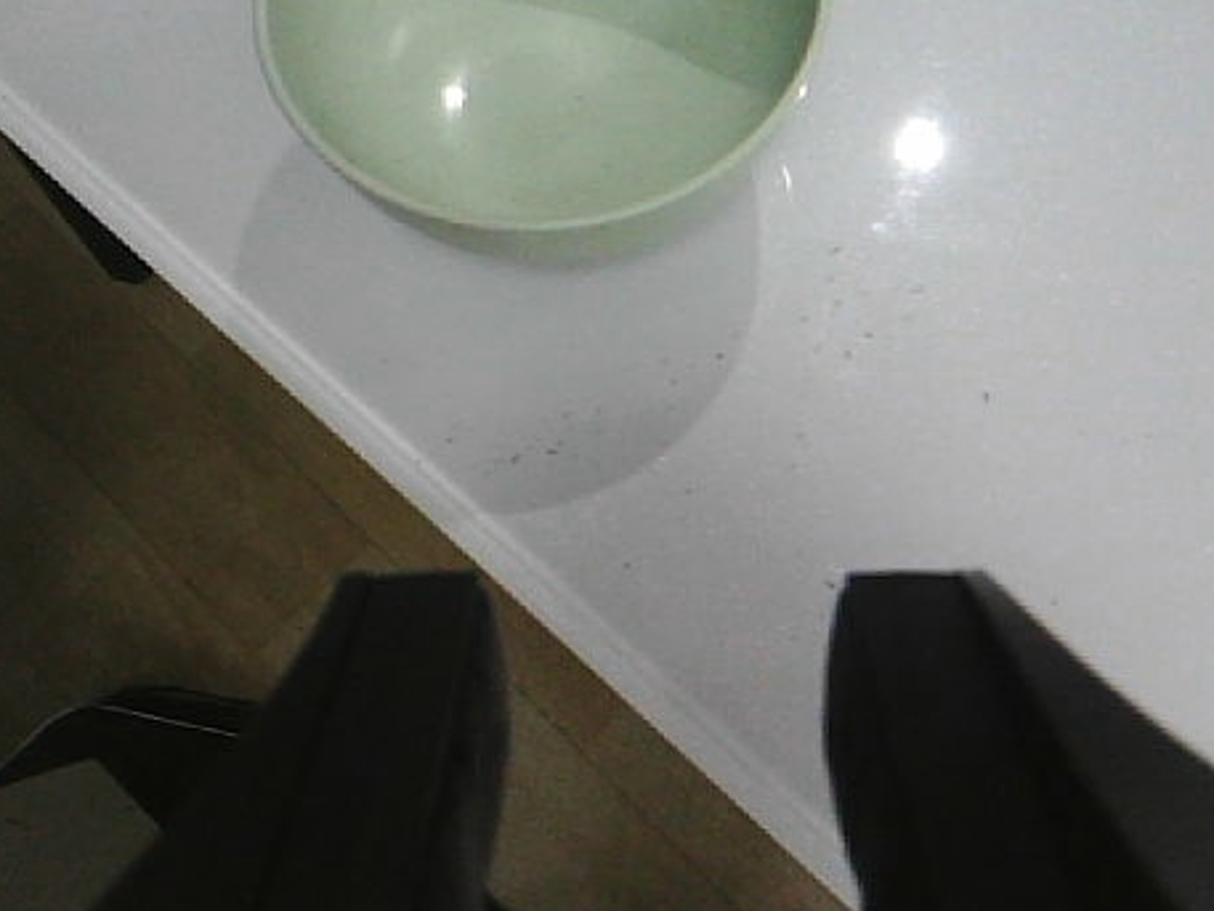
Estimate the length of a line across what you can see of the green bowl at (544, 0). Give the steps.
Real span ≈ 12.7 cm
Edge pixels: (259, 0), (819, 0)
Apparent span = 819 − 259 = 560 px
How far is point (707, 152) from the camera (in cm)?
33.3
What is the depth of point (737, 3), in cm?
33.8
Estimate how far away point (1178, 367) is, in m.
0.33
